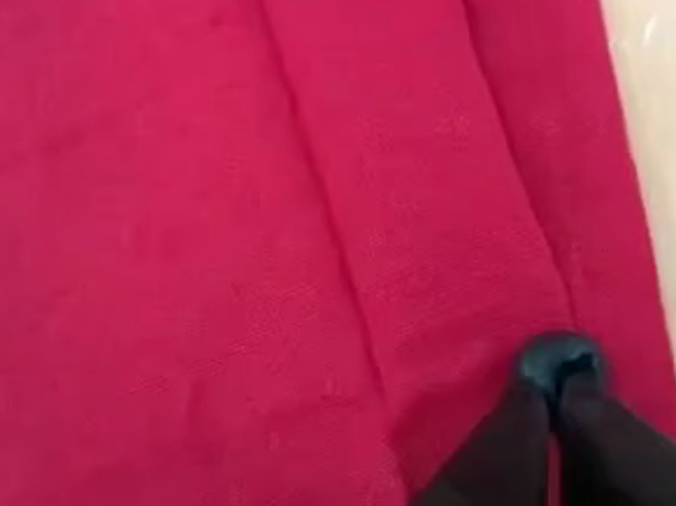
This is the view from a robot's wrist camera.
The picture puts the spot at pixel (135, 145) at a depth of 14.3 cm.
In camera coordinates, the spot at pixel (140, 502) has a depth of 12.2 cm.
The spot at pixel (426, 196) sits 12.6 cm from the camera.
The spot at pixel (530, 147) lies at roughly 12.6 cm from the camera.
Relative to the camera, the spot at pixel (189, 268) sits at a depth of 13.3 cm.
